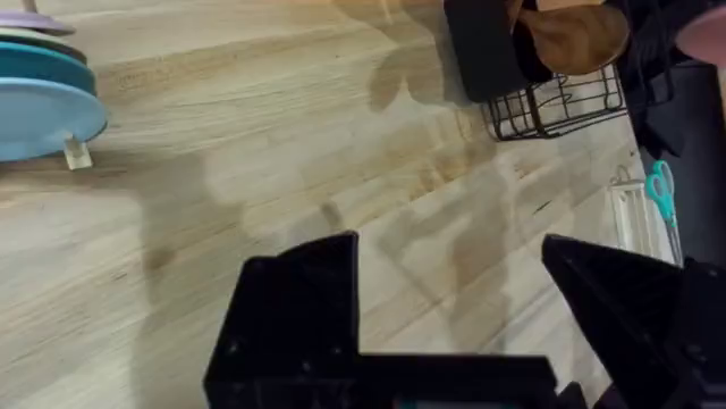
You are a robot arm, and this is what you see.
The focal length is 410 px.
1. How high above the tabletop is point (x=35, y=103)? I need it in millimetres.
92 mm
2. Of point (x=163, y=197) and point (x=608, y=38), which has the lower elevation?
Point (x=163, y=197)
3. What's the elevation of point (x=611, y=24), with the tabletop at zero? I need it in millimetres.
221 mm
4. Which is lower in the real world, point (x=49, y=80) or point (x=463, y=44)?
Point (x=463, y=44)
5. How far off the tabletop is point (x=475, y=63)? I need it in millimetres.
61 mm
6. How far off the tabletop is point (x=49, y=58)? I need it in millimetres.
110 mm
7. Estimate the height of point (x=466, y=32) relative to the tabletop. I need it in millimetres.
61 mm
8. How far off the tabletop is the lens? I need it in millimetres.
410 mm
